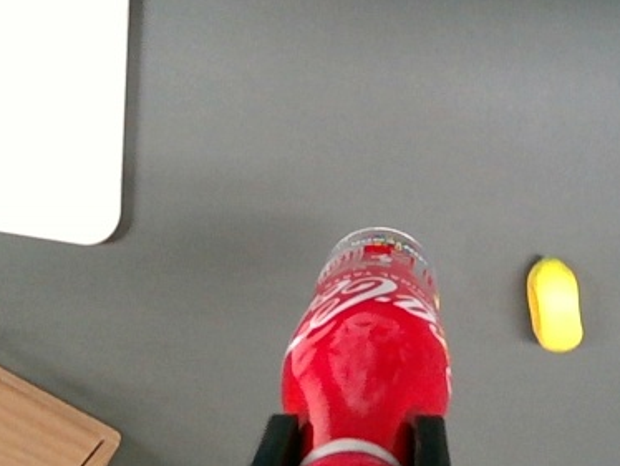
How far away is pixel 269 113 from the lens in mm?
564

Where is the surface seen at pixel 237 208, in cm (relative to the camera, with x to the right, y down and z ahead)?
(-6.4, -2.3, 59.2)

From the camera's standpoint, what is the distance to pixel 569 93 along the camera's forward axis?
522 mm

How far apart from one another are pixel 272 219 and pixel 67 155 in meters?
0.191

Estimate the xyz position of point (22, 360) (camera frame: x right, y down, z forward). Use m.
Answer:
(-0.281, 0.126, 0.666)

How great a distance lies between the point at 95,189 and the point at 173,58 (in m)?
0.140

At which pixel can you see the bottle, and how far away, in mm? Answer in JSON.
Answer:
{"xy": [365, 372], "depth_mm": 162}

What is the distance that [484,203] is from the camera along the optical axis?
558 mm

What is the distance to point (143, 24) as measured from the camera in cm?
55.9

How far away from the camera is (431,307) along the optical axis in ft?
0.669

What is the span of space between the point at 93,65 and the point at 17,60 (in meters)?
0.067

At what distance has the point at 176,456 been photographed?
674mm

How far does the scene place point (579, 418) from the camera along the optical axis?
0.602 meters

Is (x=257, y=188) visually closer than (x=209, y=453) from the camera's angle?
Yes

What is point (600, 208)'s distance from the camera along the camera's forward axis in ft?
1.787

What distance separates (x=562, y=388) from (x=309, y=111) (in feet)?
1.171

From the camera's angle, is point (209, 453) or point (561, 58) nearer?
point (561, 58)

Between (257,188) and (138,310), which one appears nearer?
(257,188)
